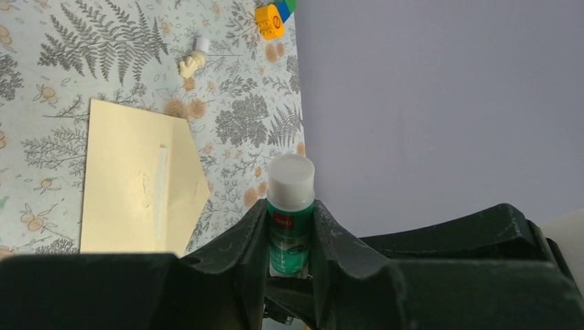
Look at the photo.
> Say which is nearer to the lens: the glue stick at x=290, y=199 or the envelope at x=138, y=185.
the glue stick
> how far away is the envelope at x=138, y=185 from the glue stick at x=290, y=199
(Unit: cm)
roughly 33.9 centimeters
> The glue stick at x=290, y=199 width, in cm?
roughly 1.8 centimeters
